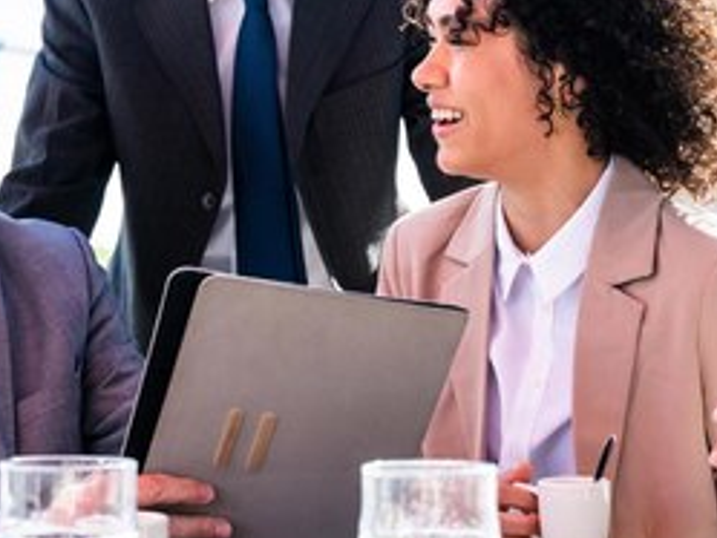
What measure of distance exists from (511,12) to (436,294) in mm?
360

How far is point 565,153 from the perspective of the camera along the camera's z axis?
2394 millimetres

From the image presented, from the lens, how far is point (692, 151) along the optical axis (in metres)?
2.44

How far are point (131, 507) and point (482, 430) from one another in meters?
0.98

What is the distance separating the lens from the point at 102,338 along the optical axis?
2410mm

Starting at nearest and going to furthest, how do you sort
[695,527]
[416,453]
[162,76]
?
[416,453], [695,527], [162,76]

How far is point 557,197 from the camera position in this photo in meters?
2.40

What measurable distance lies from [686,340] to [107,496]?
3.36ft

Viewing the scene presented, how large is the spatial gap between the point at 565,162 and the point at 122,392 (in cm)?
59

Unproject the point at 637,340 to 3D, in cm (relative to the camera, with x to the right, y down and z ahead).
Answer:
(31, 8, 227)

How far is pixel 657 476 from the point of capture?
2.25 metres

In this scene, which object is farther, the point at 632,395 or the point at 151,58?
the point at 151,58

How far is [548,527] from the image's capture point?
1893 millimetres

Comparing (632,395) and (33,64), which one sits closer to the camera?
(632,395)

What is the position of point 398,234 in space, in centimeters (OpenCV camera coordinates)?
(5, -4, 257)

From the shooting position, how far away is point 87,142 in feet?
10.7

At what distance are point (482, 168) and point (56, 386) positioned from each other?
0.55 m

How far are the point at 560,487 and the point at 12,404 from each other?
681mm

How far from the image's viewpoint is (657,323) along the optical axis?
2270 millimetres

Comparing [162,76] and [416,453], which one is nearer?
[416,453]

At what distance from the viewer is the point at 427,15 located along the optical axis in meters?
2.51

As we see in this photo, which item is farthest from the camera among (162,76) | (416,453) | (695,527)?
(162,76)

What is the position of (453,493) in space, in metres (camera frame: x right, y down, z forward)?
(0.06, 0.15, 1.37)
